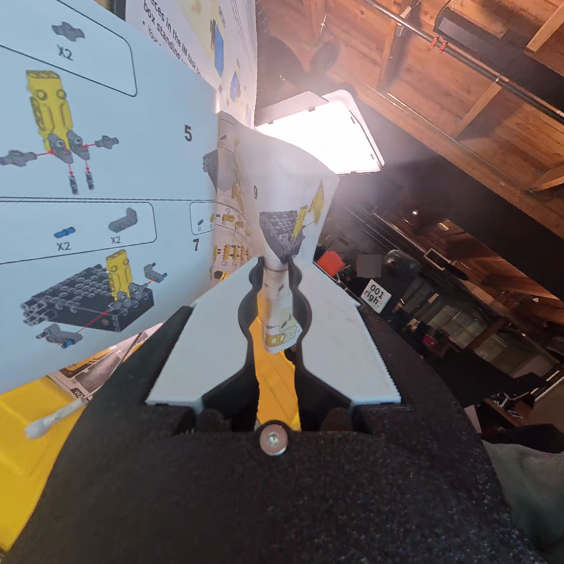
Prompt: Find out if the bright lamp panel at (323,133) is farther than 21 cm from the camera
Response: Yes.

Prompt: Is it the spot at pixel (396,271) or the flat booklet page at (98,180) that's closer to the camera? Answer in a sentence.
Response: Between the spot at pixel (396,271) and the flat booklet page at (98,180), the one more in the foreground is the flat booklet page at (98,180).

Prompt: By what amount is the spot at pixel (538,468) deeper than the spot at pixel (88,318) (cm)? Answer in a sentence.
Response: The offset in depth of the spot at pixel (538,468) relative to the spot at pixel (88,318) is 19.7 cm.

